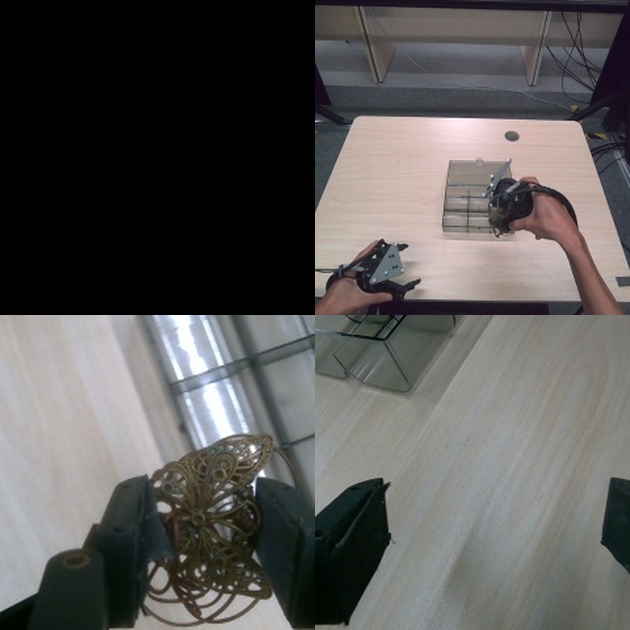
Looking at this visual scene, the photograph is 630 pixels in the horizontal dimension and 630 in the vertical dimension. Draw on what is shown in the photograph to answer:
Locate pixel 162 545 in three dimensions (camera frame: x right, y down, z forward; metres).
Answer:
(0.002, 0.021, 0.098)

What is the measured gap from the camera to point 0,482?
228 mm

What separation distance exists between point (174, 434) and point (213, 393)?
1.54 inches

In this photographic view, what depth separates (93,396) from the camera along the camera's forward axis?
232 millimetres

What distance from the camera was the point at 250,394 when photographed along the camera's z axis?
0.769 feet

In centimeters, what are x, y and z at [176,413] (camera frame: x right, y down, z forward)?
(1.4, -4.0, 23.3)

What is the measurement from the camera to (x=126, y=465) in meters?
0.230

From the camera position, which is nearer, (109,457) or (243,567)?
(243,567)

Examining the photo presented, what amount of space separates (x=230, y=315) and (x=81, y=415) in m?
0.124

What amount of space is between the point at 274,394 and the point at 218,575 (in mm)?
174

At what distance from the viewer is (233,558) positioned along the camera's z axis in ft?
0.316

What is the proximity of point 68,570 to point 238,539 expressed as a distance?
51 mm

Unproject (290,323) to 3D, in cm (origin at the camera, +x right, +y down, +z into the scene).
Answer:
(9.3, -10.4, 23.7)

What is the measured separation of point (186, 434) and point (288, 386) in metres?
0.079

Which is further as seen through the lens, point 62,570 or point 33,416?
point 33,416

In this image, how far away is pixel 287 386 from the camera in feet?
0.771

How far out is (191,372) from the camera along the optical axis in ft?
0.770

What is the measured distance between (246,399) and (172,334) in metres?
0.067

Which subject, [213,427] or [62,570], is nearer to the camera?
[62,570]

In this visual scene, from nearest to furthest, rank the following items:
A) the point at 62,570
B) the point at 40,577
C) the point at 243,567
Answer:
the point at 62,570, the point at 243,567, the point at 40,577

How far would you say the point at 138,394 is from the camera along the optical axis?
233 mm

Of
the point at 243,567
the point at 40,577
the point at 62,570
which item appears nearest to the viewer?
the point at 62,570

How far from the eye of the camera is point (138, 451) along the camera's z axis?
231 mm
